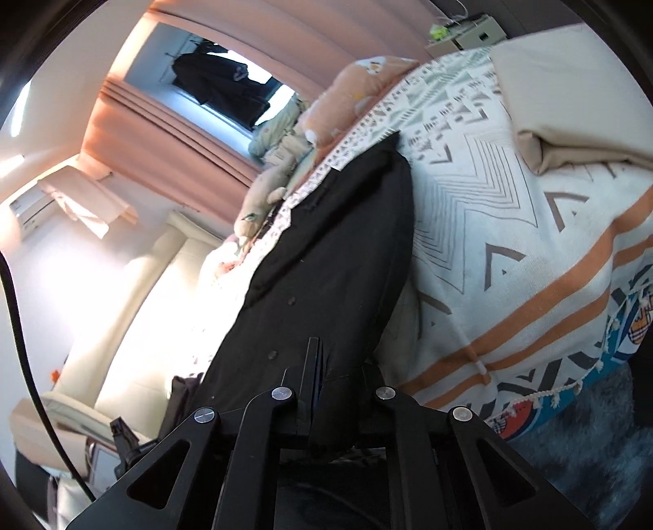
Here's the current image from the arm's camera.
Is the camera more than 20 inches away from the spot at pixel (140, 274)?
yes
Quick one: depth of the spot at pixel (204, 413) in inches?
2.6 inches
How far away from the viewer does the spot at pixel (423, 107) sit in inches?
17.7 inches
